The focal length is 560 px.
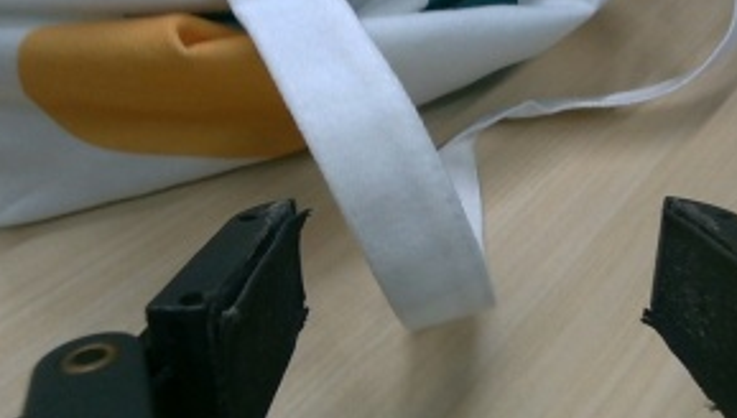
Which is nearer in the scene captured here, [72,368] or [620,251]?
[72,368]

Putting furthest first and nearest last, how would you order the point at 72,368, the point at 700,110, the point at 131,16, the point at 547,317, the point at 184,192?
the point at 700,110 > the point at 184,192 > the point at 547,317 > the point at 131,16 > the point at 72,368

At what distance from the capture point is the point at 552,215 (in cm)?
21.0

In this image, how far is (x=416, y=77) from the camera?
186 millimetres

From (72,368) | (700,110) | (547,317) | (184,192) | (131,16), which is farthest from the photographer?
(700,110)

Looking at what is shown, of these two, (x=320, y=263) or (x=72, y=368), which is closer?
(x=72, y=368)

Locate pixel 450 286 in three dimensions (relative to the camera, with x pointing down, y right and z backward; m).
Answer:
(0.018, 0.019, -0.125)

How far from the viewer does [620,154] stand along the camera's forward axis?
23.1cm

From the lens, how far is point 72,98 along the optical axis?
0.166 m

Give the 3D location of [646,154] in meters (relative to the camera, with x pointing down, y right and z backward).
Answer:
(-0.024, 0.123, -0.232)

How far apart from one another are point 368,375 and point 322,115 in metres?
0.089

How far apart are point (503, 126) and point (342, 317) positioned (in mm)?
114

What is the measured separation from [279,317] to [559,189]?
0.523ft

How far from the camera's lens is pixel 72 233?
0.655 feet

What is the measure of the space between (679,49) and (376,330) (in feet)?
0.761

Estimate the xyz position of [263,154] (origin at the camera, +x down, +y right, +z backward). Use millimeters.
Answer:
(-20, -37, -205)

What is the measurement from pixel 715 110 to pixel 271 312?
25.6 centimetres

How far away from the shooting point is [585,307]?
0.608ft

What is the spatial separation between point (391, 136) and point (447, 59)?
8.1 centimetres

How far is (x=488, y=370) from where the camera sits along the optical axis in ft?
0.562

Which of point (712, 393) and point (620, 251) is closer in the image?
point (712, 393)

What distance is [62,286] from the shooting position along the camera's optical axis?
0.187 meters

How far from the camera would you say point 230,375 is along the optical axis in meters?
0.072
